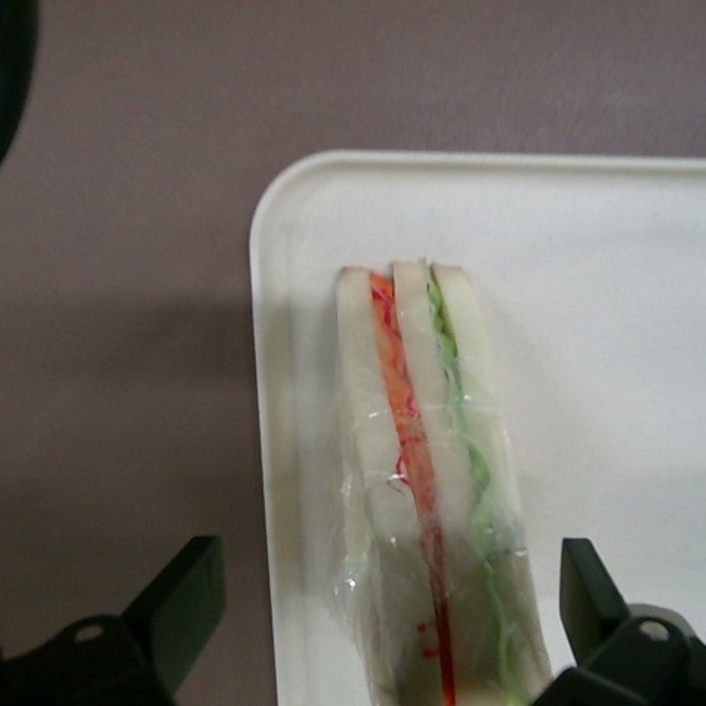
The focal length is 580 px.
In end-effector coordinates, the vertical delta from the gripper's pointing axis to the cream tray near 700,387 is 3.0 centimeters up.
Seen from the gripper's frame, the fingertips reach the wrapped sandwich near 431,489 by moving 1.0 centimeters to the right, 1.6 centimeters up and 0.2 centimeters forward.
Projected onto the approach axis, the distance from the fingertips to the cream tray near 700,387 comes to 7.5 centimeters.
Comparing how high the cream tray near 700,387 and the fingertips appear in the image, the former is higher.
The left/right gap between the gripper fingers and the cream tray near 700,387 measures 11.9 centimeters to the right.
